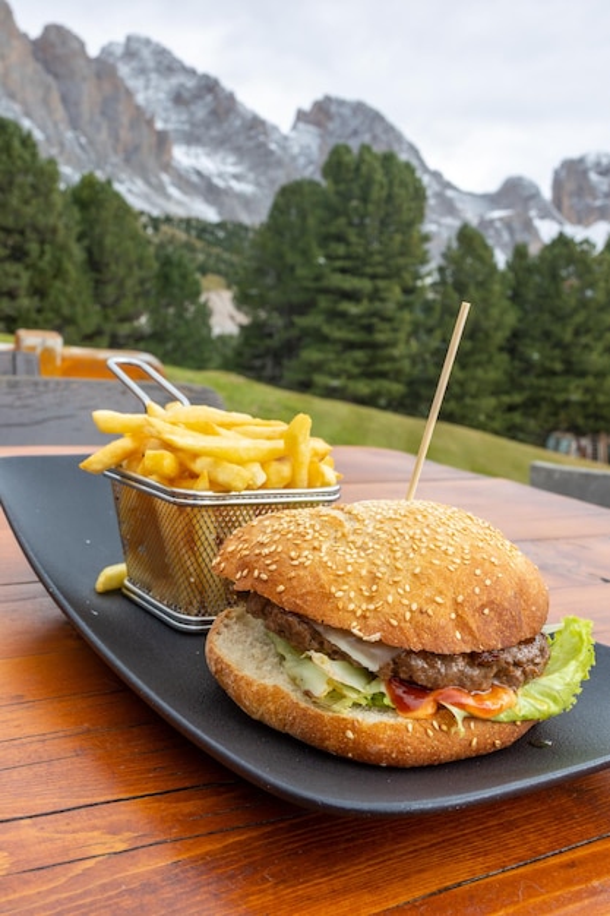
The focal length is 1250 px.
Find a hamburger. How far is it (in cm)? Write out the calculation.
Location: (391, 632)
Endpoints: (227, 609), (590, 665)
Apparent span = √((590 − 227)² + (665 − 609)²) = 367 px
Actual span ≈ 12.8 cm
Distance = focal length × actual span / apparent span = 1250 × 12.8 / 367 = 43.6 cm
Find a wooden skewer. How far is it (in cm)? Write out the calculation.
Location: (438, 397)
Endpoints: (408, 498), (465, 302)
Apparent span = √((465 − 408)² + (498 − 302)²) = 204 px
Actual span ≈ 8.0 cm
Distance = focal length × actual span / apparent span = 1250 × 8.0 / 204 = 49.0 cm
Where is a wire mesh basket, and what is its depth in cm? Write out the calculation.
Location: (185, 536)
Endpoints: (176, 627), (187, 401)
Apparent span = √((187 − 176)² + (627 − 401)²) = 226 px
Actual span ≈ 9.7 cm
Distance = focal length × actual span / apparent span = 1250 × 9.7 / 226 = 53.7 cm
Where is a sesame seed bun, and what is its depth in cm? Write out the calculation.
Location: (394, 574)
Endpoints: (224, 545), (546, 600)
Apparent span = √((546 − 224)² + (600 − 545)²) = 327 px
Actual span ≈ 11.6 cm
Distance = focal length × actual span / apparent span = 1250 × 11.6 / 327 = 44.3 cm
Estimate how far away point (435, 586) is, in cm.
43.3
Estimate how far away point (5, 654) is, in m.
0.49
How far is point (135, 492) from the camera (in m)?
0.56
